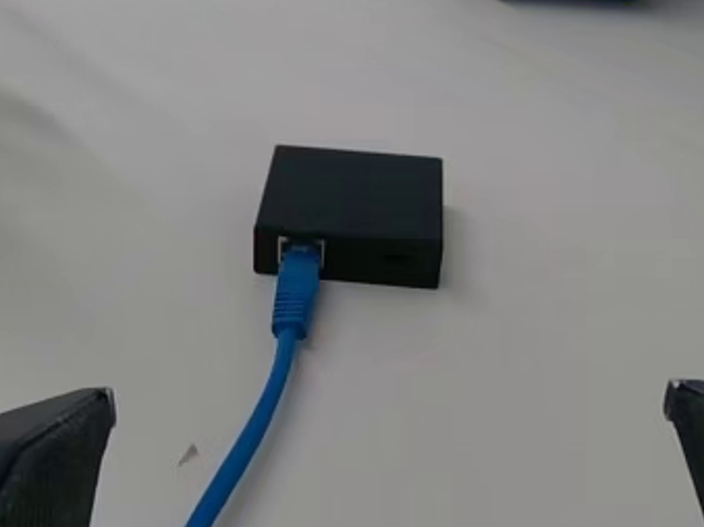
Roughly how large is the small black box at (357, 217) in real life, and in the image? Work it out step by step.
Physical size ≈ 5.5 cm
Opposite edges: (260, 209), (440, 224)
Apparent size = √((440 − 260)² + (224 − 209)²) = 181 px
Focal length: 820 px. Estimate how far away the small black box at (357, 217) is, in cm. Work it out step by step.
Distance = focal length × physical size / apparent size = 820 × 5.5 / 181 = 24.9 cm
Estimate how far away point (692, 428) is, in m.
0.097
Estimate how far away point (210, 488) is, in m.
0.190
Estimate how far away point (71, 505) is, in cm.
8.7
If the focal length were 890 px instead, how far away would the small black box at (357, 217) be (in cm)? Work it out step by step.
Distance = focal length × physical size / apparent size = 890 × 5.5 / 181 = 27.0 cm
